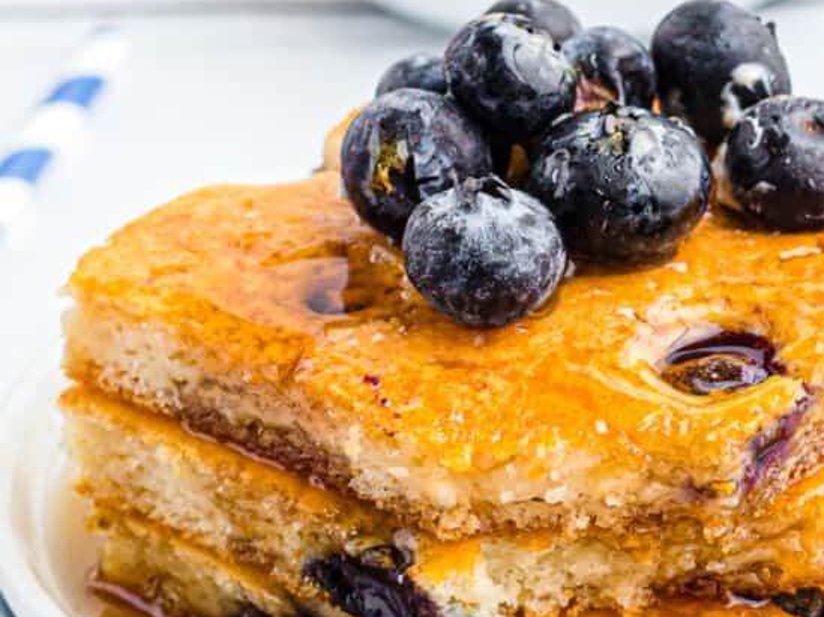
1. is the blueberry @ (622,182) over 30 mm wide
Write 1 for yes and 0 for no.
0
2. Distance, the pile of blueberries @ (587,149) to the square pancake @ (617,563) in mm?
Roughly 38 mm.
3. How far is the square pancake @ (617,563) from where the picture was taken in mm?
Roughly 318 mm from the viewpoint.
